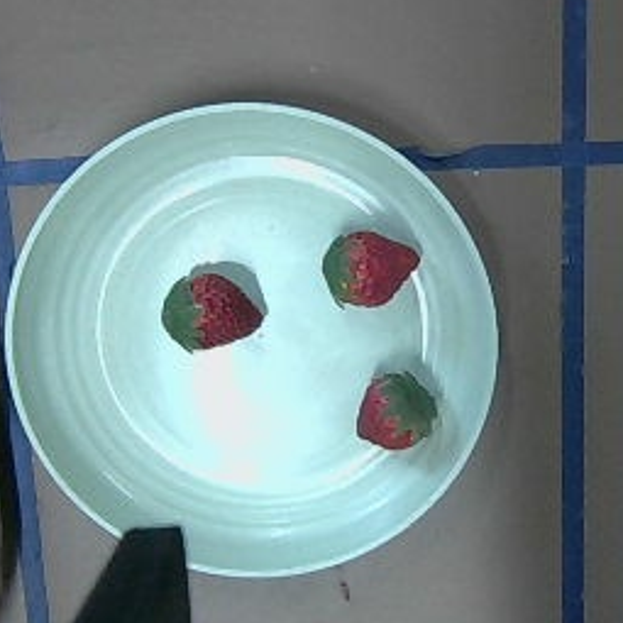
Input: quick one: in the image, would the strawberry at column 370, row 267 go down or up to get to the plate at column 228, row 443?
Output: down
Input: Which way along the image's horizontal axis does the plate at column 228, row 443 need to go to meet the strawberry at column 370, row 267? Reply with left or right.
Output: right
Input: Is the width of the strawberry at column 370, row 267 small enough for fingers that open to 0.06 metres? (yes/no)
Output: Yes.
